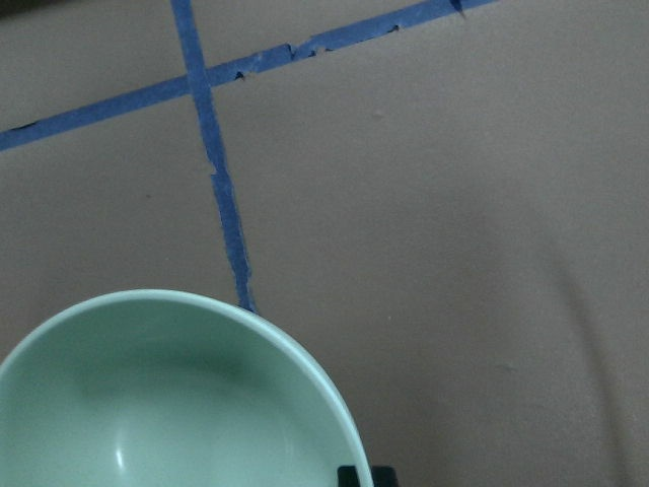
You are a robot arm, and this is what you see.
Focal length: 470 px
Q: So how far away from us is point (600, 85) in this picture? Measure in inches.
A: 8.2
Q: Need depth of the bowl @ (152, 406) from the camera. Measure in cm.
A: 19.2
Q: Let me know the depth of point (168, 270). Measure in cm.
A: 22.8
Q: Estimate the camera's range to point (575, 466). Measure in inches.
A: 7.8
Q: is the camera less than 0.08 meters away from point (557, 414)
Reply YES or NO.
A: NO.
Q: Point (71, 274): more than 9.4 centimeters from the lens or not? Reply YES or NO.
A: YES.
